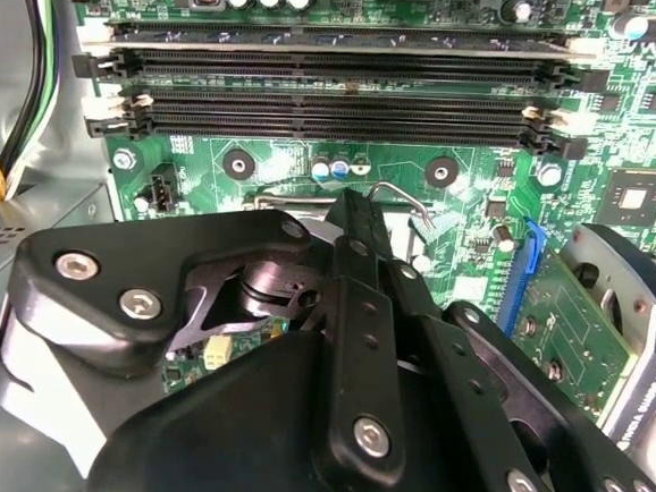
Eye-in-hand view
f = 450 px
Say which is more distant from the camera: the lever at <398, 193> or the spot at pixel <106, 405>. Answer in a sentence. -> The more distant is the lever at <398, 193>.
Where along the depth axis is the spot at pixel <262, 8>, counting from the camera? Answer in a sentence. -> I'd say 14.2 cm.
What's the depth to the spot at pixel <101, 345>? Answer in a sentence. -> The spot at pixel <101, 345> sits about 6.8 cm away.
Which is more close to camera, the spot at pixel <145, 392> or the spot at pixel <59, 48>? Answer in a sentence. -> The nearer one is the spot at pixel <145, 392>.
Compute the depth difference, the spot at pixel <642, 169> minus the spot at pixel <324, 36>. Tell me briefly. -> Roughly 3.1 cm farther from the camera.
